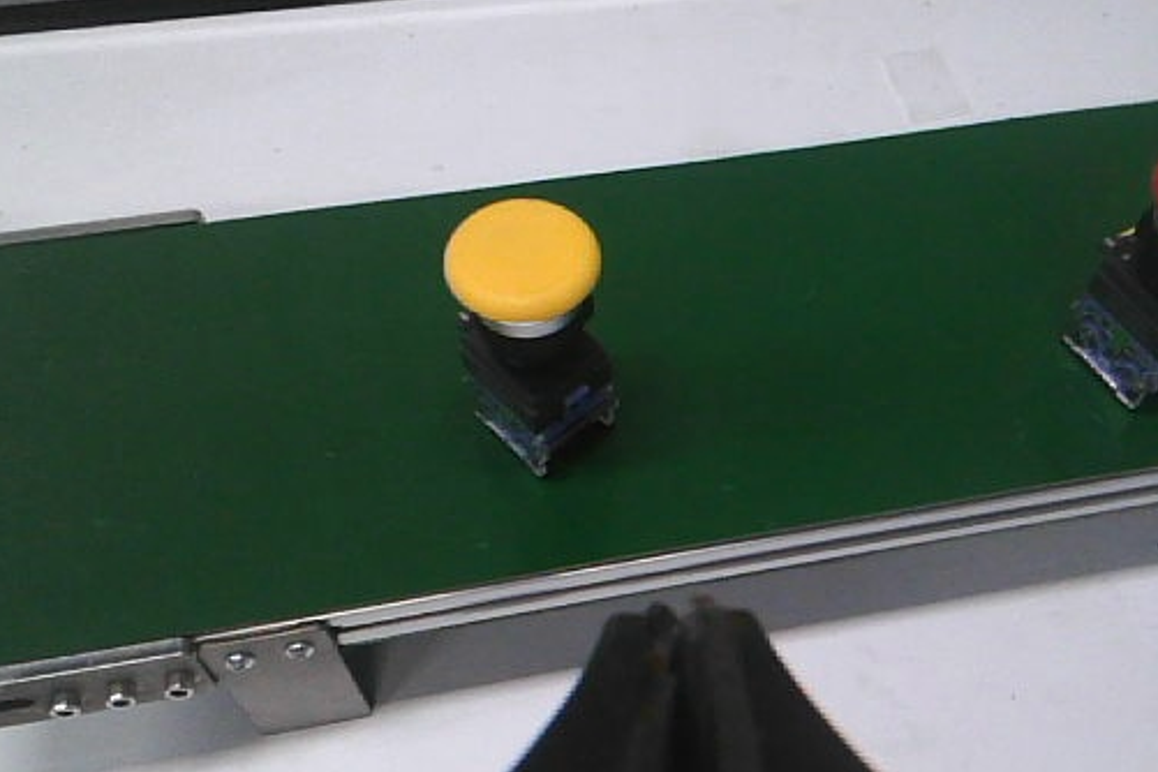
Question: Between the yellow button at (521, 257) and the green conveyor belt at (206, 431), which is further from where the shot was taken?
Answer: The green conveyor belt.

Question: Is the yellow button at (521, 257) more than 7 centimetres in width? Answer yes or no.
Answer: No.

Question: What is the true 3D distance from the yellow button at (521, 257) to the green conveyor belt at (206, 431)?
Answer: About 123 millimetres.

